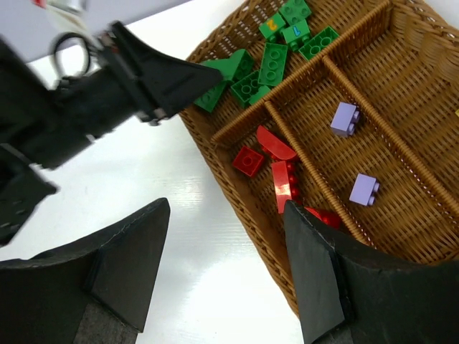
the red legos seen at (283, 180) from gripper fingertips (centimeters) = 20.5
